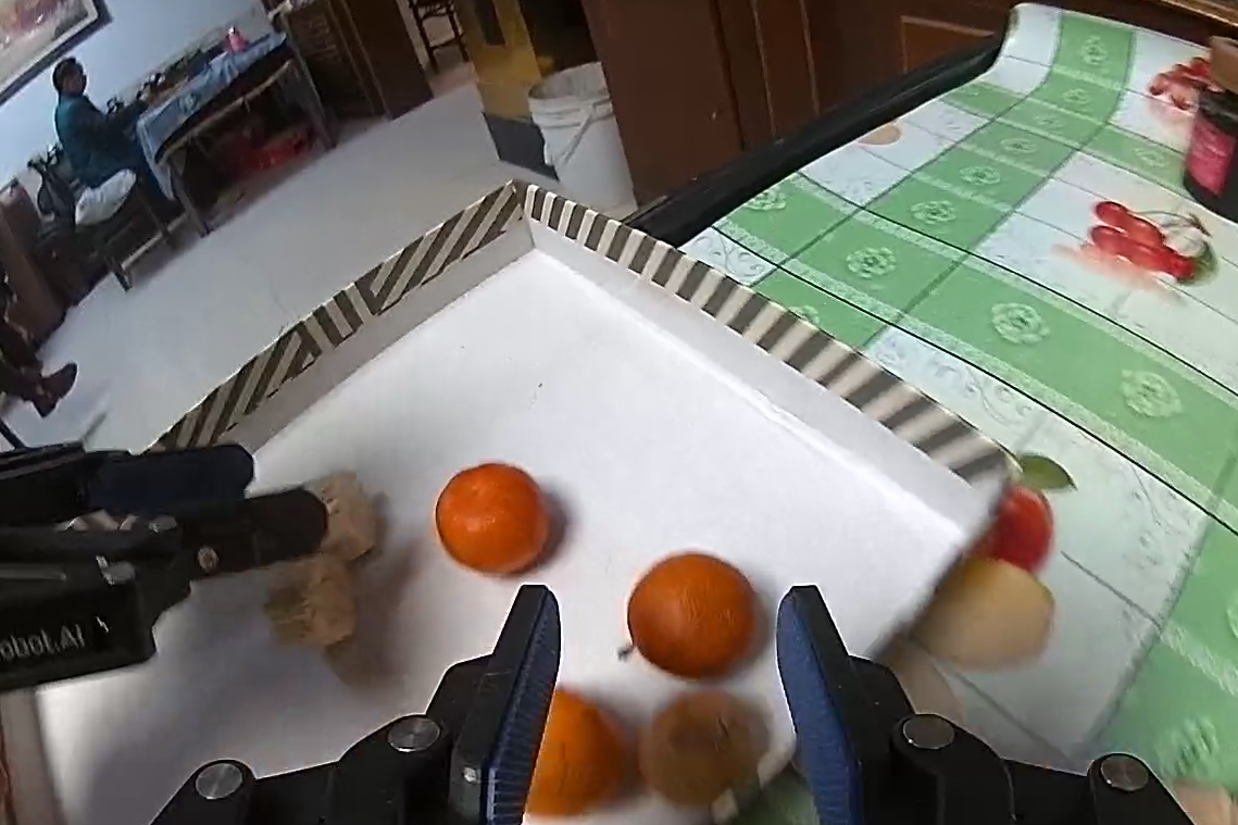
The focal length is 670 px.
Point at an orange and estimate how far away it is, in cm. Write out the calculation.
Position in the image: (692, 614)
Edges: (647, 572), (746, 664)
Size in the image = √((746 − 647)² + (664 − 572)²) = 135 px
True size ≈ 3.2 cm
Depth = focal length × true size / size in the image = 670 × 3.2 / 135 = 15.9 cm
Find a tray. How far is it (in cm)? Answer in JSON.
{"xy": [673, 361], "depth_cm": 23.1}
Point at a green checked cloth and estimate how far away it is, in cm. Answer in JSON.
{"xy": [1140, 361], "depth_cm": 19.8}
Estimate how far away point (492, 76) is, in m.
1.934
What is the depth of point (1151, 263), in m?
0.230
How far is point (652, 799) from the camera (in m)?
0.142
